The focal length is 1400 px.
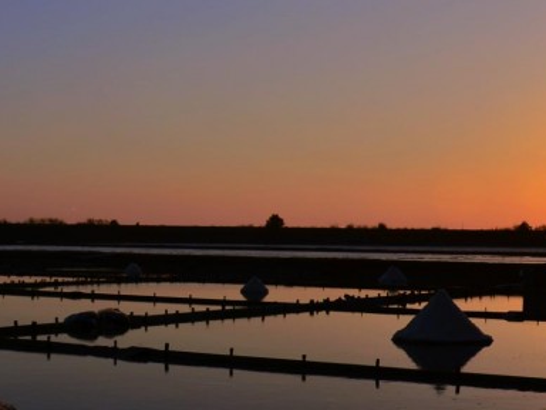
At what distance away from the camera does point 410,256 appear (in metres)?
71.6

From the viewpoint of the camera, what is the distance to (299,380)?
2190cm

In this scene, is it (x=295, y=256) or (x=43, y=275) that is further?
(x=295, y=256)

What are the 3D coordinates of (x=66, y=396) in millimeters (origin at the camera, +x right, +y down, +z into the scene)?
(-2943, 2720, 19888)

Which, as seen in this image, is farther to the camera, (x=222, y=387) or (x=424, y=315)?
(x=424, y=315)

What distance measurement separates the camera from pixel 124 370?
2298cm

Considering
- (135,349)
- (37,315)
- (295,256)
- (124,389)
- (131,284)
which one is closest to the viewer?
(124,389)

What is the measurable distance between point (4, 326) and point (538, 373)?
505 inches

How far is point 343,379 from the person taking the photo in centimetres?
2197

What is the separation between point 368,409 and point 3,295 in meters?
26.9

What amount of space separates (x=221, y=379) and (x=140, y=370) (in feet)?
5.49

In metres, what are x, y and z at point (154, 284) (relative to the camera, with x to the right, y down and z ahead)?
(-4.41, 2.93, 52.05)

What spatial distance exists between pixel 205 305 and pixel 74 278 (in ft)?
49.2

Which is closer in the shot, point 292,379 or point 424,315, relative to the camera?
point 292,379

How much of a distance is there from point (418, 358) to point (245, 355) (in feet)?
10.5

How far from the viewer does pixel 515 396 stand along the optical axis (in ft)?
66.1

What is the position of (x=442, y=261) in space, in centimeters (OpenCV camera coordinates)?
(727, 241, 6041)

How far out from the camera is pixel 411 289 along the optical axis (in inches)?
1882

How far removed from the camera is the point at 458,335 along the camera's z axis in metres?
27.8

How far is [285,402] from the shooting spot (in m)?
19.5

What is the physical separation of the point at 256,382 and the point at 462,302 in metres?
20.1

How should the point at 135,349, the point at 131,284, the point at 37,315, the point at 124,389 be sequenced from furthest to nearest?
the point at 131,284
the point at 37,315
the point at 135,349
the point at 124,389

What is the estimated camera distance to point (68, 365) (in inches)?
933
